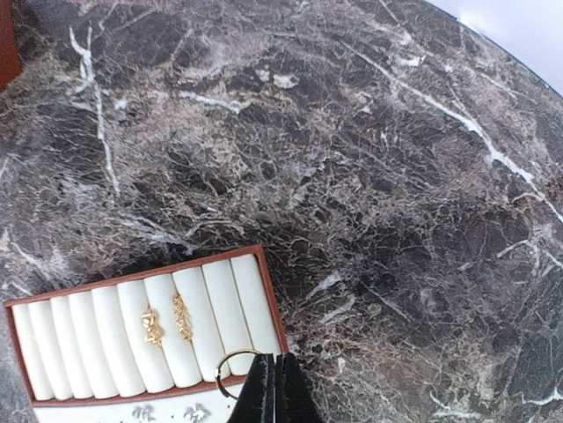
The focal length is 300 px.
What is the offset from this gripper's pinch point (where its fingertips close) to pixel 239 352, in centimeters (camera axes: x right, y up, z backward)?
(-1.6, -1.3, -3.7)

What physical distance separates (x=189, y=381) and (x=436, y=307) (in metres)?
0.15

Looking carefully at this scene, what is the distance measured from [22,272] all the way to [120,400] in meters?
0.10

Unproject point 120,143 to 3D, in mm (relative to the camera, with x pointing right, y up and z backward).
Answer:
(-94, 43, -168)

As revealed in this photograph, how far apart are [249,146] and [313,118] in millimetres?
45

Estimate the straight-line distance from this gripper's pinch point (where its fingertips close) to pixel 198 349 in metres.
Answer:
0.05

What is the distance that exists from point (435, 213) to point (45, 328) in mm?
241

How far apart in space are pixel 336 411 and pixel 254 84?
0.21 metres

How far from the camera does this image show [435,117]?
19.1cm

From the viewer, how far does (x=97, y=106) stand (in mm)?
172

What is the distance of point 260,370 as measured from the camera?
8.0 centimetres

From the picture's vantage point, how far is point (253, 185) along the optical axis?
16.9 cm

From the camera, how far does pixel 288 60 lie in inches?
7.45

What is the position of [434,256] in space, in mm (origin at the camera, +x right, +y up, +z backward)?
(101, -28, -170)

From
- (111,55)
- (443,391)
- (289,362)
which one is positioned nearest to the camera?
(289,362)

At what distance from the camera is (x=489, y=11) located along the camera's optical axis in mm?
218

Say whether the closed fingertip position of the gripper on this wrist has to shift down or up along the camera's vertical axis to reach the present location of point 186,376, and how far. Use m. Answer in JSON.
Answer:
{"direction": "down", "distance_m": 0.026}

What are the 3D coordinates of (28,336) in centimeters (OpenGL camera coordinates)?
(-13.7, -6.9, -12.0)

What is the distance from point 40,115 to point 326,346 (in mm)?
247

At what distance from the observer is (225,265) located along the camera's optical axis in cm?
13.8

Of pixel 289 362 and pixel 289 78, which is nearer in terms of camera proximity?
pixel 289 362

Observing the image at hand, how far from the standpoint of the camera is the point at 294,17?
0.20 meters

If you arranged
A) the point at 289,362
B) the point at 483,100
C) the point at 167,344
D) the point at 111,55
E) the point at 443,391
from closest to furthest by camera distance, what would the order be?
the point at 289,362 → the point at 167,344 → the point at 443,391 → the point at 111,55 → the point at 483,100

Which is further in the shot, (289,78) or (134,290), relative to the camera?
(289,78)

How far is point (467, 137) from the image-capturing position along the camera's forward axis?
0.19 meters

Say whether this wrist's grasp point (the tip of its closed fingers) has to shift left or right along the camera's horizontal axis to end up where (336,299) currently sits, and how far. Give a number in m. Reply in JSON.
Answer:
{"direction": "right", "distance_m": 0.035}
